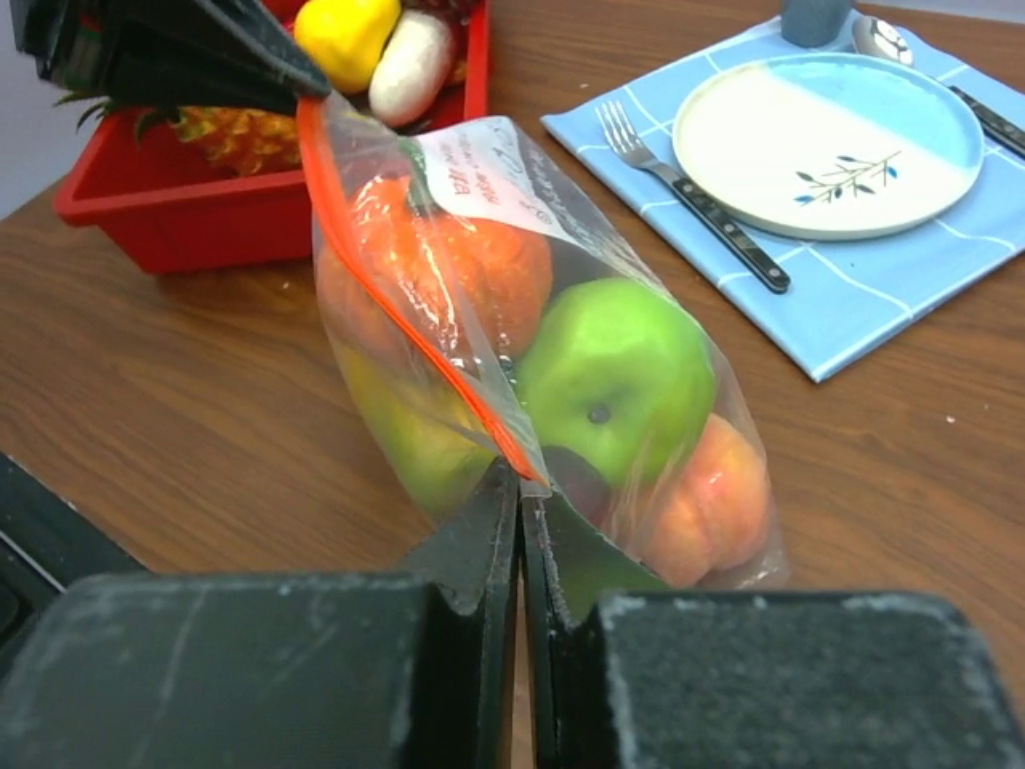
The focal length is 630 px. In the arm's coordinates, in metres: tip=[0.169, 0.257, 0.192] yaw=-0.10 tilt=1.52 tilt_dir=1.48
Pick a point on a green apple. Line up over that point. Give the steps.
Green apple: at (614, 375)
Spot straight below the gripper: (579, 661)
Error right in the picture ≈ 0.025 m
Error up in the picture ≈ 0.038 m
Picture right, in the arm's axes = (cos(yaw), sin(yaw)) = (cos(-0.10), sin(-0.10)) = (0.995, -0.100)
Picture up, in the arm's axes = (-sin(yaw), cos(yaw)) = (0.100, 0.995)
Move = error right × picture right + error up × picture up = 0.025 × (0.995, -0.100) + 0.038 × (0.100, 0.995) = (0.029, 0.035) m
Target = tip + move = (0.169, 0.257) + (0.029, 0.035) = (0.198, 0.292) m
Length of the move = √(0.029² + 0.035²) = 0.045 m
Lined up to begin with (within 0.02 m)? 0.045 ≥ 0.02, so no
